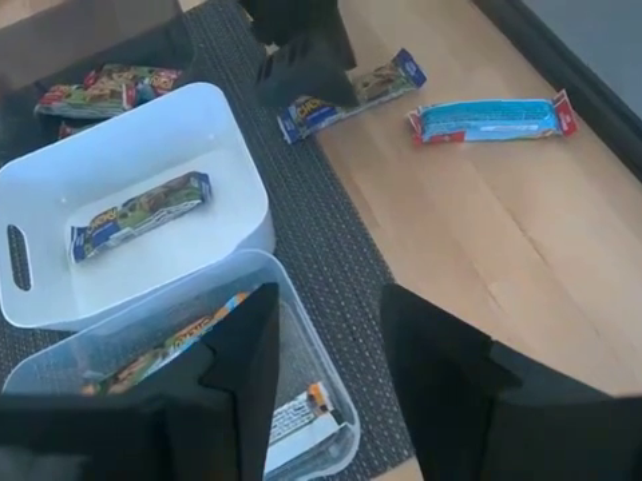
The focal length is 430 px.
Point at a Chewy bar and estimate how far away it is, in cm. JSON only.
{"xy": [396, 79], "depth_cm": 39.0}
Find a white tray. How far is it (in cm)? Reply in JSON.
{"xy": [175, 135], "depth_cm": 37.3}
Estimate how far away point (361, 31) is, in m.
0.438
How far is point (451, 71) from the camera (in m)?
0.404
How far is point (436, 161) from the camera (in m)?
0.373
